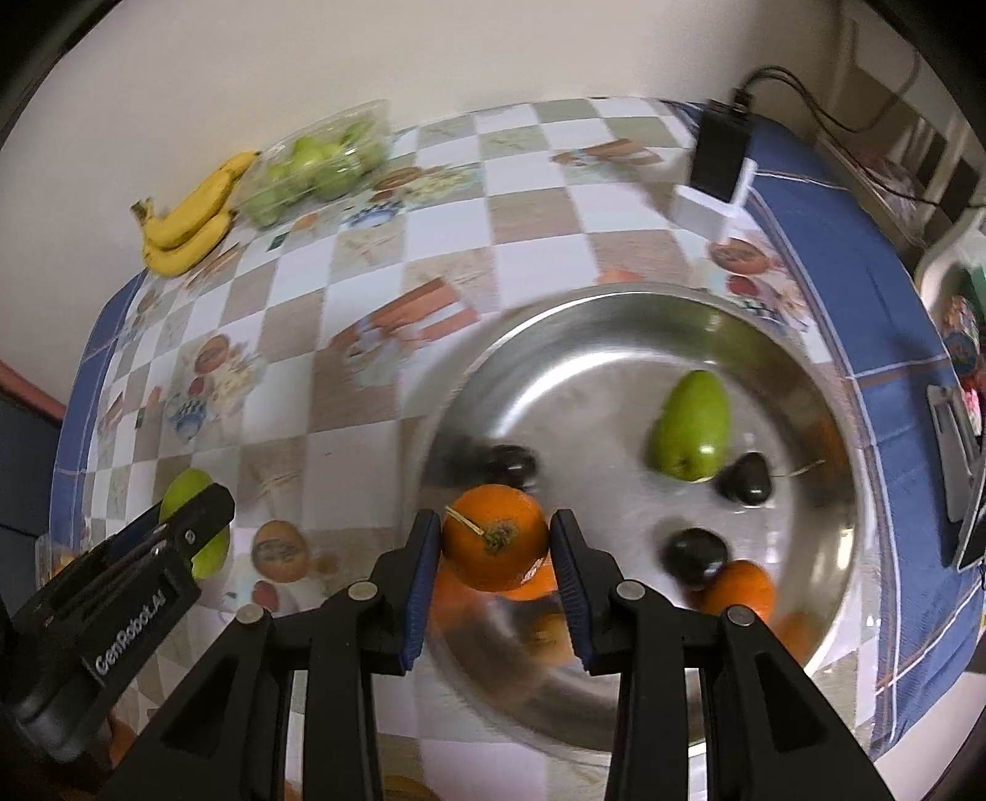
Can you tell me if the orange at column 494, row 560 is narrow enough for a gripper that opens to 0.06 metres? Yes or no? Yes
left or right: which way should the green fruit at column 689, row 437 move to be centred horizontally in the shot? left
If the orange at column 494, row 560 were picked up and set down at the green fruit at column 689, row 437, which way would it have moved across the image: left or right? right
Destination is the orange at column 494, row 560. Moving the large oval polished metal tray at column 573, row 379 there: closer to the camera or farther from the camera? closer
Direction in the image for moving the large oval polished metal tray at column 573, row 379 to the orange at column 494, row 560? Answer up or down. down
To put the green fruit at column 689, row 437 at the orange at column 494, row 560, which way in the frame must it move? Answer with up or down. down
